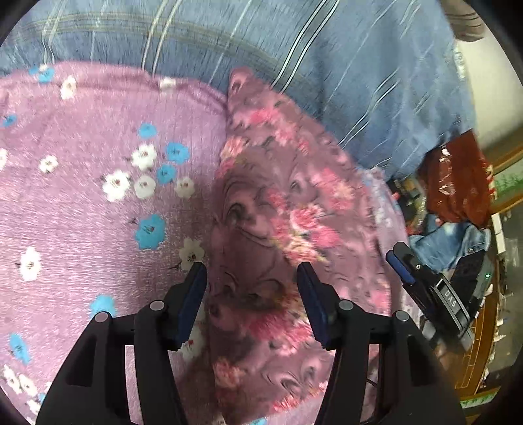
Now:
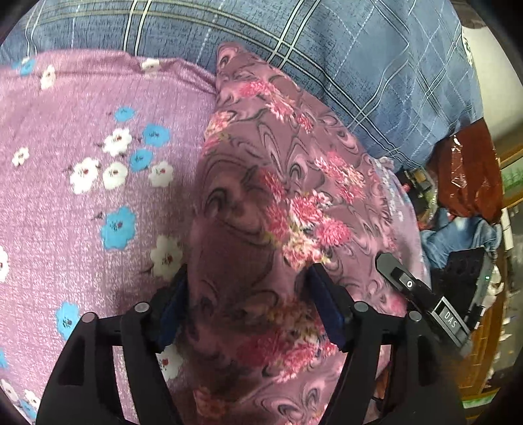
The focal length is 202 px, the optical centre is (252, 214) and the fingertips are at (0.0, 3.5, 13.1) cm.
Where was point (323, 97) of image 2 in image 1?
[319, 116]
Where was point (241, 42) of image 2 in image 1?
[250, 67]
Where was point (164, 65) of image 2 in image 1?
[179, 85]
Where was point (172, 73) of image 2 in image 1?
[186, 92]
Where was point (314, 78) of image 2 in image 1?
[312, 100]
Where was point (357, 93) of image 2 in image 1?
[350, 111]
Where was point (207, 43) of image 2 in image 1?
[219, 67]
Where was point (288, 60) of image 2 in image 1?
[290, 84]
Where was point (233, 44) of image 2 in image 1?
[243, 71]
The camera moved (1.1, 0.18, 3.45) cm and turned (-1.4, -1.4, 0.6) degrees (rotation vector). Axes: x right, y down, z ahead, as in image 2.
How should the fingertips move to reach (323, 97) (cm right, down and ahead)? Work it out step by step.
Match in image 1: (319, 116)
Lens distortion: too large to triangulate
Depth by eye ~ 21.5 cm
Right of the camera ~ 9.0 cm
Down from the camera ~ -14.9 cm
Offset = (right, down, depth) - fingertips = (9.0, -14.9, 21.5) - (0.0, 3.5, 13.1) = (9.0, -18.4, 8.4) cm
Between the fingers? no
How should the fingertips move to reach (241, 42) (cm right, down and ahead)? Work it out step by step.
Match in image 1: (250, 67)
Lens distortion: too large to triangulate
Depth by eye ~ 15.3 cm
Right of the camera ~ -1.2 cm
Down from the camera ~ -18.0 cm
Offset = (right, down, depth) - fingertips = (-1.2, -18.0, 15.3) - (0.0, 3.5, 13.1) = (-1.2, -21.5, 2.2) cm
Between the fingers? no
